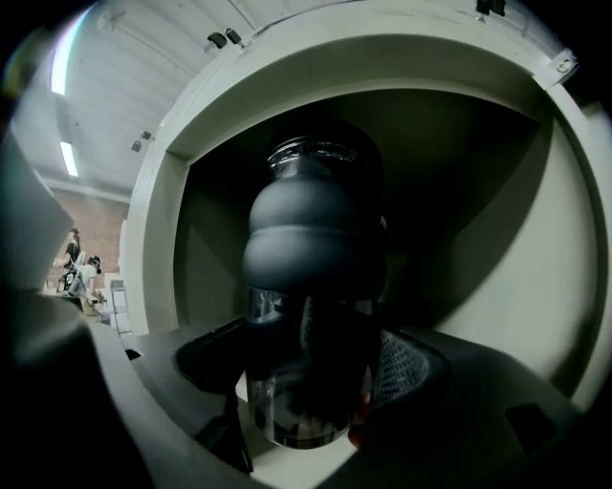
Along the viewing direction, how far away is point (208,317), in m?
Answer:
Depth: 0.116 m.
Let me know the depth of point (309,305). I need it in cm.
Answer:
Close to 7.3 cm.
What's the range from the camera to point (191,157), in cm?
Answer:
Around 9.1 cm.
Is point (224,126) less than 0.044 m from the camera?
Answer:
no
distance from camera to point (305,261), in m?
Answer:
Somewhere near 0.072 m.
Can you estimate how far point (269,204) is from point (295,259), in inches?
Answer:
Roughly 1.5 in.
